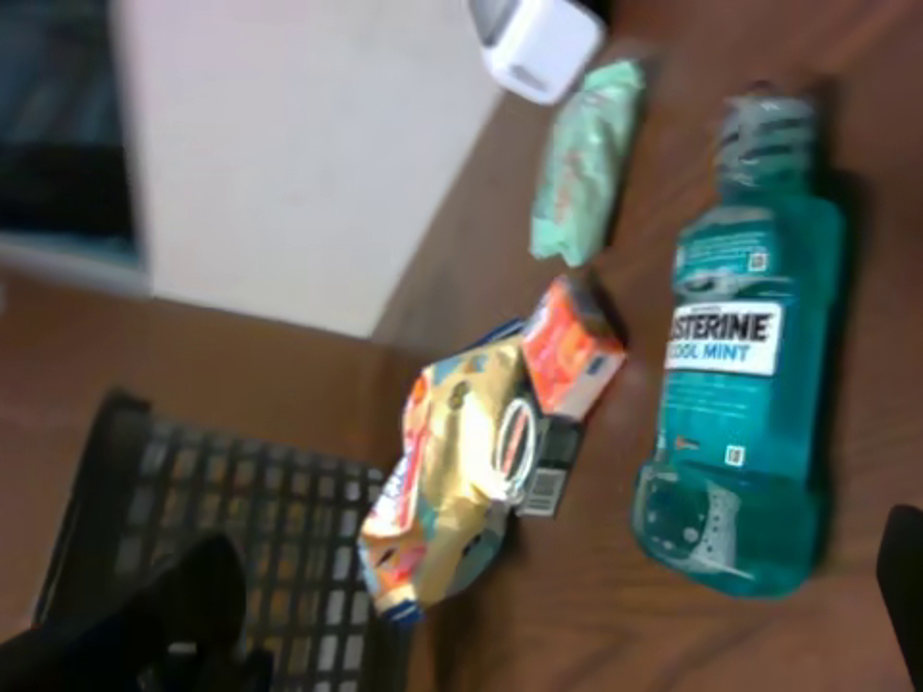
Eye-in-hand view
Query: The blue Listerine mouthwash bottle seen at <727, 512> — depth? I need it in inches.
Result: Approximately 7.8 in.
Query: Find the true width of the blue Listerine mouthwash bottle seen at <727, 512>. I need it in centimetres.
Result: Maybe 5.5 cm.
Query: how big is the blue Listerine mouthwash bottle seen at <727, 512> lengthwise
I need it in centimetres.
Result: Approximately 17.1 cm.
